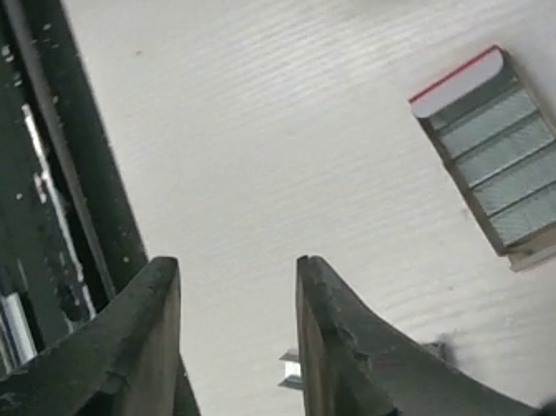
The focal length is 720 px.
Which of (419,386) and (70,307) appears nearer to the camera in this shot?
(419,386)

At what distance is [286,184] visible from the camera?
314 mm

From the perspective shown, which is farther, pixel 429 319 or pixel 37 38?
pixel 37 38

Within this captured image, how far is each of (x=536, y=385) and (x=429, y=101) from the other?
0.12 metres

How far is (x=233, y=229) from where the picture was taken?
0.33 metres

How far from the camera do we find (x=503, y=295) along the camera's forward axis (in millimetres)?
283

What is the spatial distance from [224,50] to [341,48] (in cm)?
5.5

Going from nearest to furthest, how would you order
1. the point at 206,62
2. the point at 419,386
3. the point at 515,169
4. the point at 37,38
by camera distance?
1. the point at 419,386
2. the point at 515,169
3. the point at 206,62
4. the point at 37,38

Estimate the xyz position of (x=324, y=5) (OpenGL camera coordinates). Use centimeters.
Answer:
(1.9, 8.4, -29.7)

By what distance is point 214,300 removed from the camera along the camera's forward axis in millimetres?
337

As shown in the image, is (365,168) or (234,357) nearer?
(365,168)

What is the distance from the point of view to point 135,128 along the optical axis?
344 mm

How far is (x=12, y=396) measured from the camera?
77 mm

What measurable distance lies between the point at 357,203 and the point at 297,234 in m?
0.03

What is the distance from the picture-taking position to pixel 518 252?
10.80 inches

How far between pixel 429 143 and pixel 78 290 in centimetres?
19.3

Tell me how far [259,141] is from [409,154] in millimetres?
67

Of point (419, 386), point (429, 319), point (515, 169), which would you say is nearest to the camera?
point (419, 386)

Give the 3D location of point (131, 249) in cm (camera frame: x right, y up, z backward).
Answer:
(-7.3, -2.1, -35.7)

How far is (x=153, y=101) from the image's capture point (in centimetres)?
33.8

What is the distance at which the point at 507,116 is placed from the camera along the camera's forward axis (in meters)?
0.27

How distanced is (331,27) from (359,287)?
11.0 cm

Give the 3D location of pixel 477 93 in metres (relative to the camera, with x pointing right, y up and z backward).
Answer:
(0.074, 0.043, -0.268)
